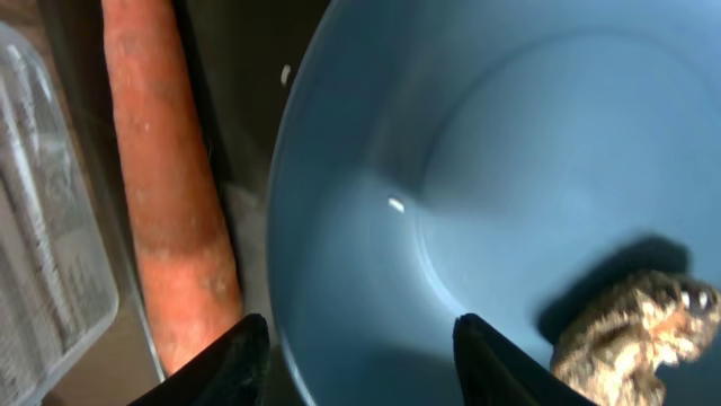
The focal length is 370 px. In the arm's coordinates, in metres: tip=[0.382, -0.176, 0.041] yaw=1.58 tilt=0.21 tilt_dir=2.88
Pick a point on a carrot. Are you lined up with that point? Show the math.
Carrot: pixel (184, 253)
Where the gripper would land: (354, 277)
Error right in the picture ≈ -0.051 m
Error up in the picture ≈ 0.014 m
Picture right, in the arm's axes = (cos(yaw), sin(yaw)) = (cos(1.58), sin(1.58)) = (-0.009, 1.000)
Picture up, in the arm's axes = (-sin(yaw), cos(yaw)) = (-1.000, -0.009)
Move = error right * picture right + error up * picture up = -0.051 * (-0.009, 1.000) + 0.014 * (-1.000, -0.009) = (-0.014, -0.051) m
Goal = tip + move = (0.382, -0.176) + (-0.014, -0.051) = (0.368, -0.227) m
Distance to move = sqrt((-0.014)^2 + (-0.051)^2) = 0.053 m
Lined up (within 0.02 m)? 0.053 >= 0.02, so no
